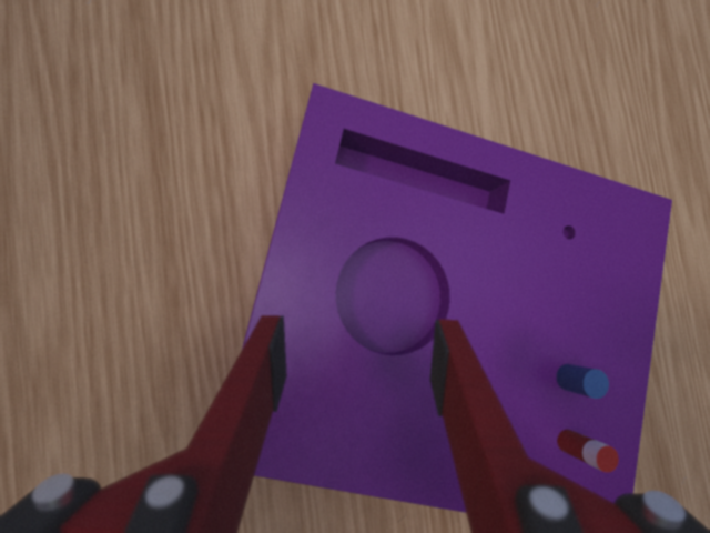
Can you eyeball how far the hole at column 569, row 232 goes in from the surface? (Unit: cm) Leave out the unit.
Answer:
0.5
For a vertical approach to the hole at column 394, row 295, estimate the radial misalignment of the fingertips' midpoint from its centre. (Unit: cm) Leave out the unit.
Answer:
3.0
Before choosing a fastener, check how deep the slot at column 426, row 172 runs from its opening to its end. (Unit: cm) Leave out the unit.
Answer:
1.9
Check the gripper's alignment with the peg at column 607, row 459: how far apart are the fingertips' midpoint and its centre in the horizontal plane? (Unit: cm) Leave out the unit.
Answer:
11.1
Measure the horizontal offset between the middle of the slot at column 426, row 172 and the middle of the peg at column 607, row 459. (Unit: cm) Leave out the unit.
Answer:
12.9
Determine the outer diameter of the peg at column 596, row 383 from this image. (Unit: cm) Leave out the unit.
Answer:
1.2
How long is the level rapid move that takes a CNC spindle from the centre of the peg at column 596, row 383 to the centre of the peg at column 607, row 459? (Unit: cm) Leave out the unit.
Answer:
2.7
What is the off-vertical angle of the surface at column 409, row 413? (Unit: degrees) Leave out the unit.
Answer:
90
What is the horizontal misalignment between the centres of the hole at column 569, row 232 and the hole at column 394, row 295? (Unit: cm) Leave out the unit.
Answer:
8.7
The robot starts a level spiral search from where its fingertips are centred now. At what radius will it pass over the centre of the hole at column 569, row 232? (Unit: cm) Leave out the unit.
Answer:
11.6
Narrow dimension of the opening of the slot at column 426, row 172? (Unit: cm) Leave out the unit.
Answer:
1.6
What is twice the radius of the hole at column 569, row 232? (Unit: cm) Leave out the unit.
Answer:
0.6
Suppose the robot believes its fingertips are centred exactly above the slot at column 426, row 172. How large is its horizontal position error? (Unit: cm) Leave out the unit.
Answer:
7.9
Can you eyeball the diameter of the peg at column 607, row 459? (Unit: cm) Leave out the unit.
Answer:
1.0
